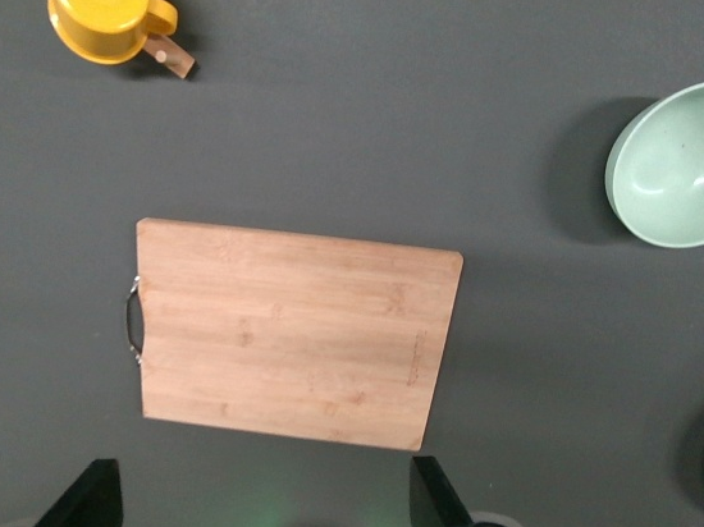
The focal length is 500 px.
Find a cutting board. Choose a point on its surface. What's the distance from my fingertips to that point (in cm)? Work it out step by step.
Where the fingertips would meet: pixel (267, 489), depth ≈ 16.4 cm
Cutting board: pixel (282, 334), depth ≈ 53.5 cm
Forward = object depth - fingertip depth = 53.5 - 16.4 = 37.1 cm
Right of the fingertips ≈ -0.7 cm
Down from the fingertips ≈ -2.8 cm
Distance = √(forward² + right² + down²) = √(37.1² + (-0.7)² + (-2.8)²) = 37.2 cm
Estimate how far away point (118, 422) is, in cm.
61.3
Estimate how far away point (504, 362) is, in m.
0.54
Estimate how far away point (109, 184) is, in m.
0.51
